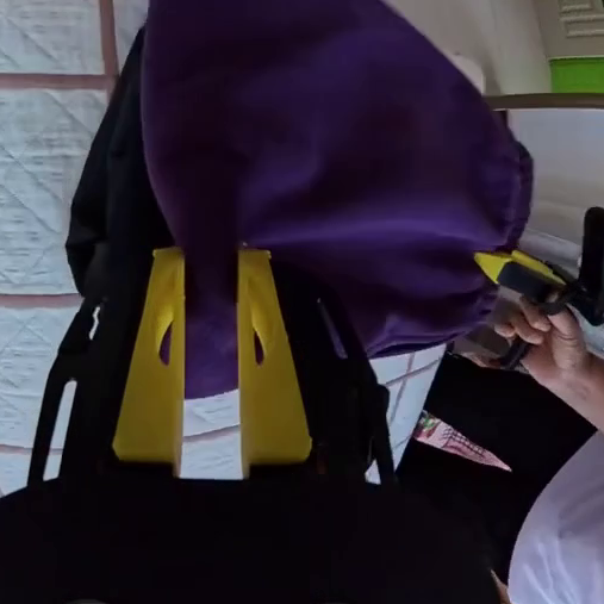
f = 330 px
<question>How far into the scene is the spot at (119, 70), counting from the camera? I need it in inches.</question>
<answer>Somewhere near 6.8in.</answer>
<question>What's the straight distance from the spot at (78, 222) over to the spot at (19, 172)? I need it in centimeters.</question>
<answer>About 6.0cm, straight-line.</answer>
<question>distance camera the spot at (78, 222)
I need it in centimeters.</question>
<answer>19.2cm or so.</answer>
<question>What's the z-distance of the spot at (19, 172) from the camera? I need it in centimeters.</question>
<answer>Close to 16.3cm.</answer>
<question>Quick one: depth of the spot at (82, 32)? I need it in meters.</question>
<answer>Estimated at 0.145m.</answer>
